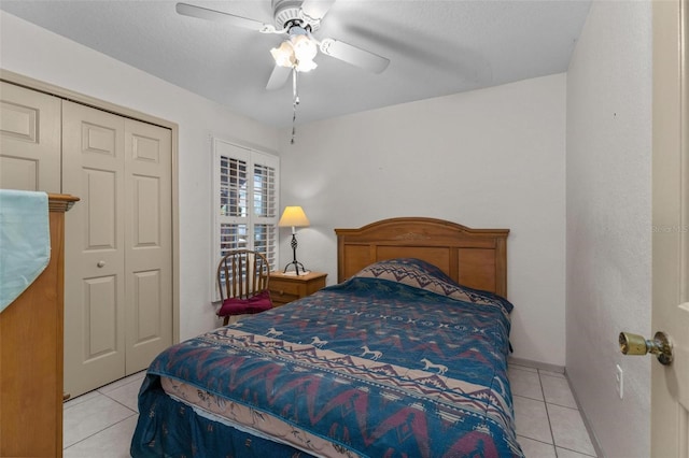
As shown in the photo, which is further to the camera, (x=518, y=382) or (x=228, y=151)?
(x=228, y=151)

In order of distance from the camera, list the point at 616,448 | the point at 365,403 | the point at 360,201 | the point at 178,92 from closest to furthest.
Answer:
the point at 365,403
the point at 616,448
the point at 178,92
the point at 360,201

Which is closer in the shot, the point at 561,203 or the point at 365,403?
the point at 365,403

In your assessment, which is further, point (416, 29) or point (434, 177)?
point (434, 177)

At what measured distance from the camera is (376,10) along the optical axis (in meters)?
1.79

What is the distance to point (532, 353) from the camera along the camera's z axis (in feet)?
8.53

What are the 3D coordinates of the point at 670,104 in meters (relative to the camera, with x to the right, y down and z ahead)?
(0.64, -0.25, 0.61)

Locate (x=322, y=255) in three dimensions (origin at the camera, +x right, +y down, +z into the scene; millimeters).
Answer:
(-261, 312, 3641)

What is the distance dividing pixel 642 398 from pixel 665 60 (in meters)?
1.15

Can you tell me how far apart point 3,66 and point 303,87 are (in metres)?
1.94

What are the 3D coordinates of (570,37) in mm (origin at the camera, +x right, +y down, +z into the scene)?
(1493, -1272, 2039)

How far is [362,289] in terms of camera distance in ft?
9.15

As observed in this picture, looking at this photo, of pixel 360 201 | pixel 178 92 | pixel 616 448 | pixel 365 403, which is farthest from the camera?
pixel 360 201

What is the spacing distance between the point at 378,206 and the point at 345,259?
0.69 metres

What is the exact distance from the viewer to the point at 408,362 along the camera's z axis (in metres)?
1.39

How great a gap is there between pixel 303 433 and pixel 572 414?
183cm

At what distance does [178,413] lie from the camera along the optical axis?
1.44 meters

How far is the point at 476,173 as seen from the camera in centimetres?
283

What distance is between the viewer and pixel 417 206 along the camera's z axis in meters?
3.10

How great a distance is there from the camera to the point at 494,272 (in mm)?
2705

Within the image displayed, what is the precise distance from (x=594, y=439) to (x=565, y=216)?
1537 mm

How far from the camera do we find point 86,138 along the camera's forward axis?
2.20 metres

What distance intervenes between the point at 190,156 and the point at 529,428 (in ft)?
10.9
